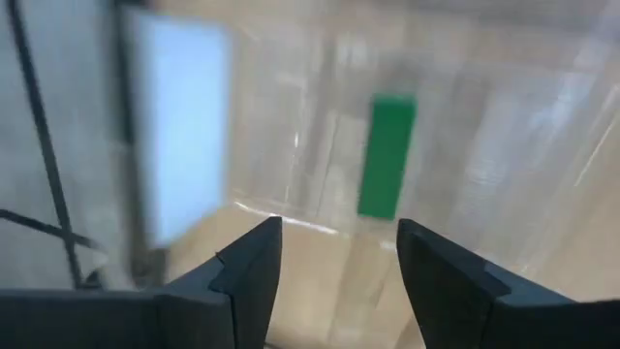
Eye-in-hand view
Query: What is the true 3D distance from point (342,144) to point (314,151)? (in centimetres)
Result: About 2.0 cm
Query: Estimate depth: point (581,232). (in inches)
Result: About 7.6 in
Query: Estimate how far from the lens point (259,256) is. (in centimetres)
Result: About 7.4 cm
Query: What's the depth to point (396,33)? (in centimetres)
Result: About 17.7 cm
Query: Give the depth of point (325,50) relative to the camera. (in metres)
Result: About 0.189 m
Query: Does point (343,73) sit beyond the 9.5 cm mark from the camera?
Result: Yep
